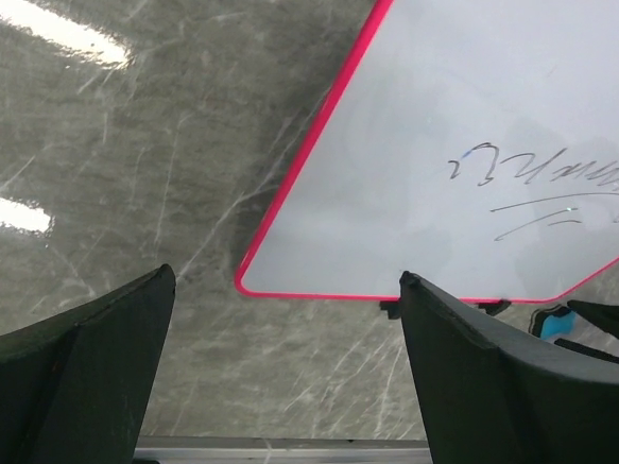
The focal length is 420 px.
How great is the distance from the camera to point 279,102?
326 mm

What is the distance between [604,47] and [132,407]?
276 mm

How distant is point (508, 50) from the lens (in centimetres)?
20.9

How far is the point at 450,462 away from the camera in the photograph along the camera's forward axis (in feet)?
0.327

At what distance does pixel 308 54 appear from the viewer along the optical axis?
0.327m

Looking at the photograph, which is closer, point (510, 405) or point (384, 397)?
point (510, 405)

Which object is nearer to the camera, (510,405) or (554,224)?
(510,405)

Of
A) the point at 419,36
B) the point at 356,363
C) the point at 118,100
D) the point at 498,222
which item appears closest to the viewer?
the point at 419,36

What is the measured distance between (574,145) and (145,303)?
0.292 metres

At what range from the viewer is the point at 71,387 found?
0.276ft

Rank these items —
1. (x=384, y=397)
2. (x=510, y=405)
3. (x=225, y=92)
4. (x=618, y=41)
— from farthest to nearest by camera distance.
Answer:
(x=384, y=397) > (x=225, y=92) > (x=618, y=41) > (x=510, y=405)

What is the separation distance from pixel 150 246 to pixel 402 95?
0.210 m

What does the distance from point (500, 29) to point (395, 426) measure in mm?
451

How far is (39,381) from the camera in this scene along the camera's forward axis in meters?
0.074

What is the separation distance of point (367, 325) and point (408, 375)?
103 millimetres

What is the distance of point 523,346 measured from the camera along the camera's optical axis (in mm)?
83

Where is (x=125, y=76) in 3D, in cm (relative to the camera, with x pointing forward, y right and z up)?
(27.2, -12.2, 10.3)

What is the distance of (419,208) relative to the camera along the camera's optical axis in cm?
29.9

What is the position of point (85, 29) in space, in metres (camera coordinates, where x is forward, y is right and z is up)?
(0.255, -0.141, 0.127)

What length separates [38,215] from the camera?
271mm

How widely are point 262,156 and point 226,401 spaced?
226 mm

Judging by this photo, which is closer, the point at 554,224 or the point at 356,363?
the point at 554,224

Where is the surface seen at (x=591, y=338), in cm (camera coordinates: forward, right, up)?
(67.0, 45.4, -17.1)
